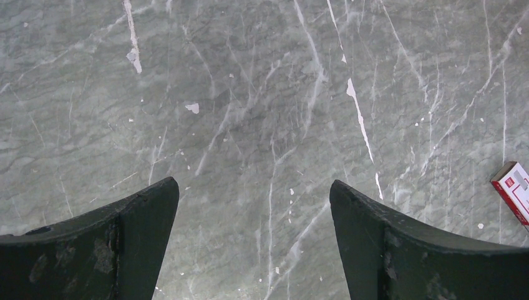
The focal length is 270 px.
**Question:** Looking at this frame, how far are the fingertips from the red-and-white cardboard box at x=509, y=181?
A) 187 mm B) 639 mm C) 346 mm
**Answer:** C

